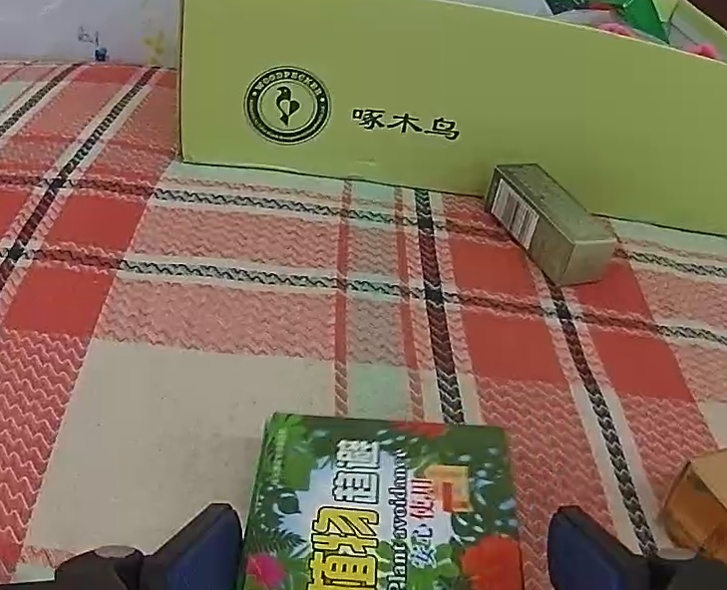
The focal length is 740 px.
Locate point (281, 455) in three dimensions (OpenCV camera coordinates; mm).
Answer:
(-18, 35, 160)

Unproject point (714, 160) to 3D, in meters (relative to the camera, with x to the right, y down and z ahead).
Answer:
(0.164, -0.065, 0.317)

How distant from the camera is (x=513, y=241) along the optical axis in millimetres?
307

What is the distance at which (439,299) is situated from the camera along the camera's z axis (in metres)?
0.26

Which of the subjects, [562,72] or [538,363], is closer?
[538,363]

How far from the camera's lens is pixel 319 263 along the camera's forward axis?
0.27m

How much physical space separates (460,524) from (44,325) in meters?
0.15

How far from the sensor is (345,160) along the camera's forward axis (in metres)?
0.32

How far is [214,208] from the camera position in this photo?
29.1 cm

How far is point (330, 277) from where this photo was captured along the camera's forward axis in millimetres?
264

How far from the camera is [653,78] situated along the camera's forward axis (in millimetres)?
293

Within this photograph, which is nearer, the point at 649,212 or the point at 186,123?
the point at 186,123

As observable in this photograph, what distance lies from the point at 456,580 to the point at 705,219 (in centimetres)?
26.8

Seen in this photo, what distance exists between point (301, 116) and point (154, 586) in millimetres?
236

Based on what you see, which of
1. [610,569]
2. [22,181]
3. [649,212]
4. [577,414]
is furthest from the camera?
[649,212]

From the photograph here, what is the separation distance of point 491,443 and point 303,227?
14.6 cm

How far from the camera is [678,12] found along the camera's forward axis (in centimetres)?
41.4

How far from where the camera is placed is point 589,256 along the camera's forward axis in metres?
0.28

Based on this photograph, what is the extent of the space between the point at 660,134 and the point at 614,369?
0.410 feet

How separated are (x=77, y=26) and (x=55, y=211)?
0.712 ft

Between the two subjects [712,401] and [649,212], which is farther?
[649,212]

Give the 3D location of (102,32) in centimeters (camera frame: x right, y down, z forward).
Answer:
(-16.7, -16.8, 43.2)

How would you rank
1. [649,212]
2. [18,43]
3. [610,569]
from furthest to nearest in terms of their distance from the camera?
1. [18,43]
2. [649,212]
3. [610,569]
